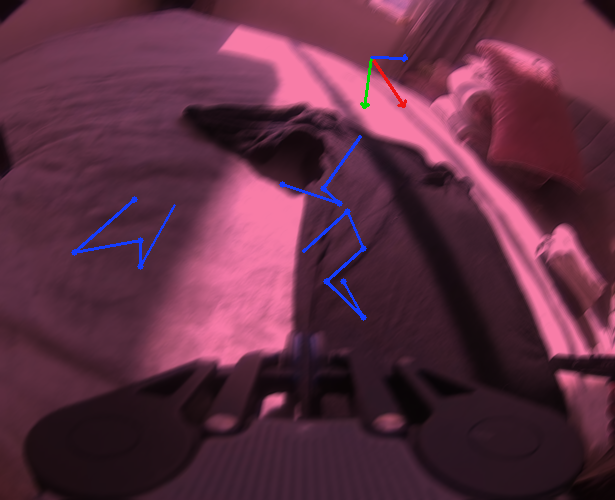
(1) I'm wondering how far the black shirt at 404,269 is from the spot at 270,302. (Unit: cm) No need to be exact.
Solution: 13
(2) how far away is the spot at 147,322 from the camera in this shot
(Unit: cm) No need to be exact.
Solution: 13
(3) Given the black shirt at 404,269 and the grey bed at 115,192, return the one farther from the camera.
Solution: black shirt
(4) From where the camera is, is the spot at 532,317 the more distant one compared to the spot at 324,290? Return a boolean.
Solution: true
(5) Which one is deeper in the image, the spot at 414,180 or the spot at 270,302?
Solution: spot at 414,180
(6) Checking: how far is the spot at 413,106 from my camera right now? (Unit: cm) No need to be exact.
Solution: 101
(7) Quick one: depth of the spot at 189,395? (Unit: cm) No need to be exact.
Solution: 7
